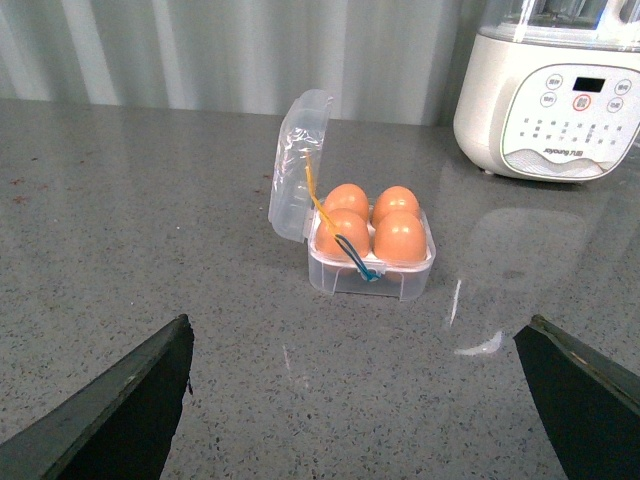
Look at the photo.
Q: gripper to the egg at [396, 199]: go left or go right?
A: Right.
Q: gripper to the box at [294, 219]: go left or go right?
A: Left.
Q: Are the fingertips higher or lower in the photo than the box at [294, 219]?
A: Lower.
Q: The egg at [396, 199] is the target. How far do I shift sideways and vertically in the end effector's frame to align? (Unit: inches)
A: Right: 2.2 inches and down: 2.6 inches.
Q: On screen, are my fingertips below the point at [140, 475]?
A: No.
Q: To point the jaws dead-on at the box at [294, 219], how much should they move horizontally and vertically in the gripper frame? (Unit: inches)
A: Left: 1.1 inches and down: 2.4 inches.
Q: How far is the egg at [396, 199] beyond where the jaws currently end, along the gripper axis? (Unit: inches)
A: 9.2 inches.
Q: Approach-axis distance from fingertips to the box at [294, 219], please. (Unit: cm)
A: 18.9 centimeters.
